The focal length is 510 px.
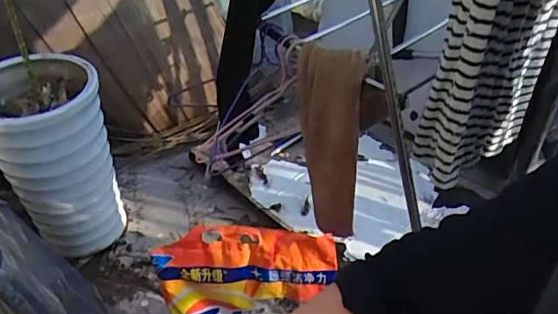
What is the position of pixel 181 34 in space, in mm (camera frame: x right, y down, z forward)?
(-291, -364, 1566)

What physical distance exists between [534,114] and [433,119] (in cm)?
15.1

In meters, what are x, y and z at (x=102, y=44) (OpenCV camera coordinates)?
(-0.481, -0.306, 1.440)

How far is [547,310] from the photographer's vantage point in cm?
25.0

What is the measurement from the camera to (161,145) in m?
1.672

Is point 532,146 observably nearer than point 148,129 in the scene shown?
Yes

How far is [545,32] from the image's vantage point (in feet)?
2.742

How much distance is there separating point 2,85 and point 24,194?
0.252 metres

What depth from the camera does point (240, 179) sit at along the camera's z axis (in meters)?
1.476

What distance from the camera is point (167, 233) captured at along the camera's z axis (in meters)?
1.432

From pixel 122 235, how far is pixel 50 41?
0.538 metres

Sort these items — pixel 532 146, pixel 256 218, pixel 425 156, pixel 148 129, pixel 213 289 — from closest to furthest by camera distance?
pixel 532 146, pixel 425 156, pixel 213 289, pixel 256 218, pixel 148 129

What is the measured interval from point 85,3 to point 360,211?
0.903 m

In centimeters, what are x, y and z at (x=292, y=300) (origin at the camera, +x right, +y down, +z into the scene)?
(2.5, 26.6, 94.2)

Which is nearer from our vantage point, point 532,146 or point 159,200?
point 532,146

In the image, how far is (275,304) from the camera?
3.127 feet

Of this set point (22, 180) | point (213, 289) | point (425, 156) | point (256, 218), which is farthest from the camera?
point (256, 218)

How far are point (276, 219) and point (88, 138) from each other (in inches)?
20.52

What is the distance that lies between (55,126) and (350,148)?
2.045 ft

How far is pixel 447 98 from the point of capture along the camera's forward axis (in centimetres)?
73.8

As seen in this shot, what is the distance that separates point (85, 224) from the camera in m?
1.297

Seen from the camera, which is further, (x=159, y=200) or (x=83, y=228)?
(x=159, y=200)

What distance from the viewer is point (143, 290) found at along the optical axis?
1263 millimetres
